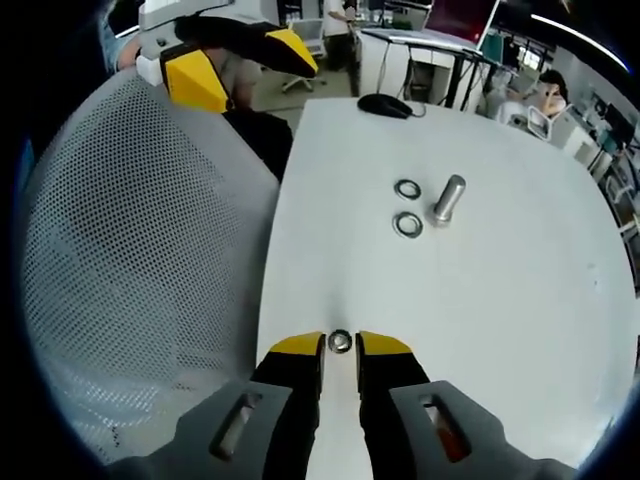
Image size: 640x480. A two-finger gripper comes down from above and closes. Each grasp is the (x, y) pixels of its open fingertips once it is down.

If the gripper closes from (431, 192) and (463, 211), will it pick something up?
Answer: Yes

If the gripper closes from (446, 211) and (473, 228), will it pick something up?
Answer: No

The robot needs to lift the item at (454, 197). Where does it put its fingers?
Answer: [[428, 202], [466, 196]]

